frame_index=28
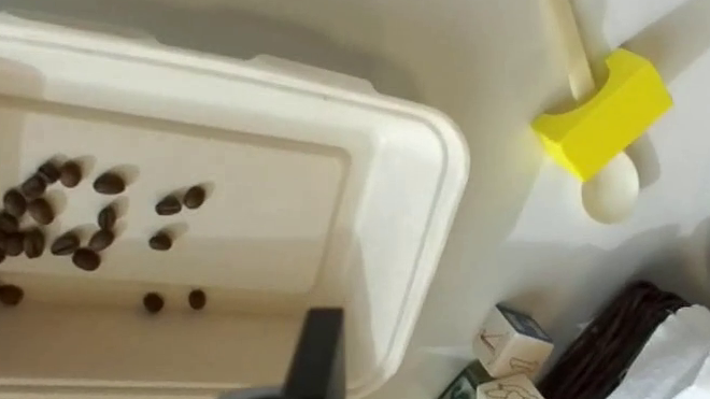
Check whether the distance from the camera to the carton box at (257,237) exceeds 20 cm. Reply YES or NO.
YES
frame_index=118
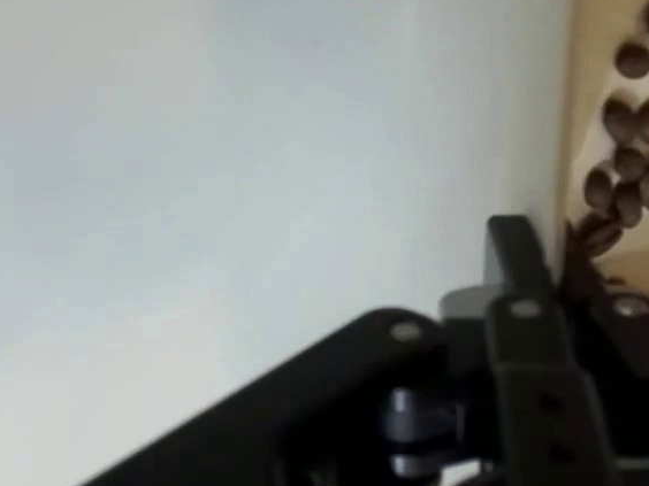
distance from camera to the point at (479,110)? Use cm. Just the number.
19
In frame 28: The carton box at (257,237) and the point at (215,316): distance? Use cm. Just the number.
5
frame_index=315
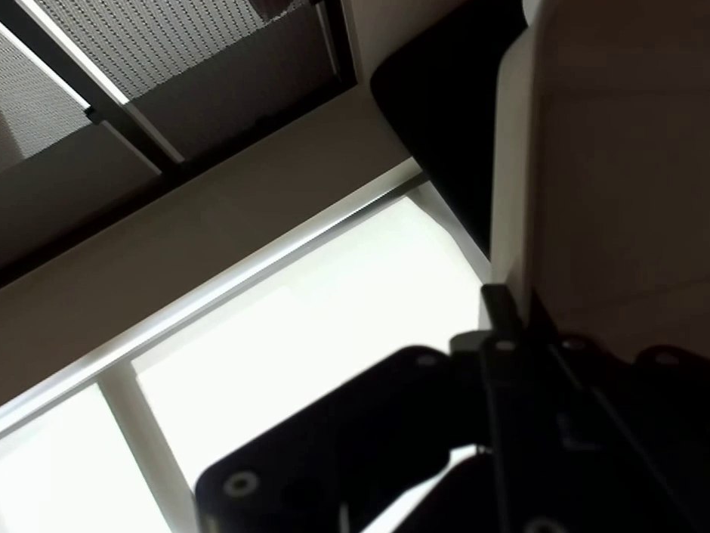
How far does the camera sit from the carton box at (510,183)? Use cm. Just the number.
16
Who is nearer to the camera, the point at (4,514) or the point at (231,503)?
point at (231,503)
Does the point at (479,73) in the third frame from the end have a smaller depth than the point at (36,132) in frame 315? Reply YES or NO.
YES
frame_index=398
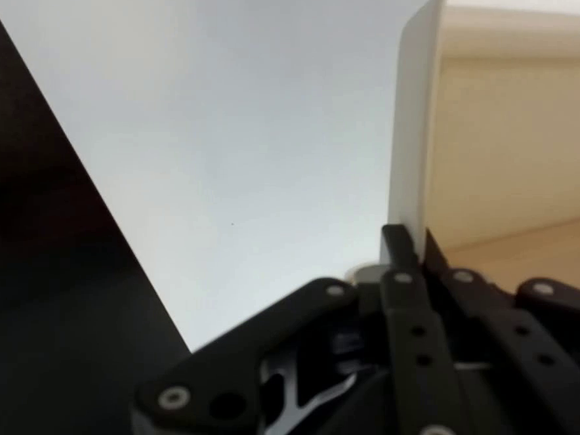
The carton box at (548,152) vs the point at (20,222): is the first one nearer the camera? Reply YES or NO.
YES
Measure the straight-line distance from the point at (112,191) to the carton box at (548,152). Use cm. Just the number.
24
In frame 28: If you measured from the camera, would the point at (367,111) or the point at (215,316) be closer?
point at (367,111)
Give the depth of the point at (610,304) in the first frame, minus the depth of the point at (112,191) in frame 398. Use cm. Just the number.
18
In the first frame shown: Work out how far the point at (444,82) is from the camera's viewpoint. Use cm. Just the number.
38
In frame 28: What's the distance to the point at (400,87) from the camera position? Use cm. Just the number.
38
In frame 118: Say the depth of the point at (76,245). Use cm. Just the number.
17
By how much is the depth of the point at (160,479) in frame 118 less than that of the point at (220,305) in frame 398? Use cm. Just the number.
28
